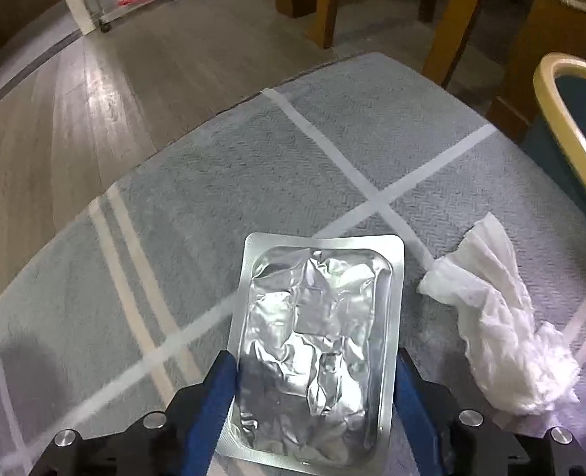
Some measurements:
Input: Would you say pixel <395, 469> or pixel <164, 306> is farther from the camera?
A: pixel <164, 306>
B: pixel <395, 469>
Output: A
Input: Would you say pixel <155, 198> or pixel <515, 323> is farther from the camera?
A: pixel <155, 198>
B: pixel <515, 323>
Output: A
Input: Would you say pixel <450, 360> or pixel <48, 224> is farther from the camera?
A: pixel <48, 224>
B: pixel <450, 360>
Output: A
